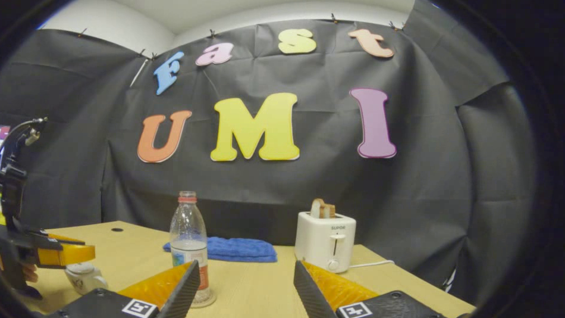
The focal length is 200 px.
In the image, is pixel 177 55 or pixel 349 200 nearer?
pixel 349 200

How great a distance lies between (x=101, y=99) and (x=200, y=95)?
2.737ft

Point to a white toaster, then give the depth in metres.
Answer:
(325, 241), 0.408 metres

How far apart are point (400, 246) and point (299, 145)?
1.901 feet

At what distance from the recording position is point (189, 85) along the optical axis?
0.919 meters

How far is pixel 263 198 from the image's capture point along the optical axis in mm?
680

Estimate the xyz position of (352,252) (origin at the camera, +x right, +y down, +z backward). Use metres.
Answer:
(0.260, 0.350, -0.559)

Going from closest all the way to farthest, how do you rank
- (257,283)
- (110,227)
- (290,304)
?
1. (290,304)
2. (257,283)
3. (110,227)

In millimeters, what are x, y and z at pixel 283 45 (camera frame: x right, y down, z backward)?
(36, -695, -860)

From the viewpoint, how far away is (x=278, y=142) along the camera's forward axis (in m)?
0.717

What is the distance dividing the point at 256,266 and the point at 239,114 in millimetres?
655

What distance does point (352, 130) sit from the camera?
65.1 cm

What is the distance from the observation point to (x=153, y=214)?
0.747m

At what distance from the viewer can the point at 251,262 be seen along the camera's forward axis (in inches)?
18.69

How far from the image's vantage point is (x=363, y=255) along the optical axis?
1.708 ft

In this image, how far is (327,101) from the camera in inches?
28.26

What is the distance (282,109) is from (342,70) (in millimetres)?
356

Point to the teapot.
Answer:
[84, 277]

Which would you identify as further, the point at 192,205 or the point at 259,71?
the point at 259,71

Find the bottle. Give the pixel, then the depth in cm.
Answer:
[188,238], 24.3 cm
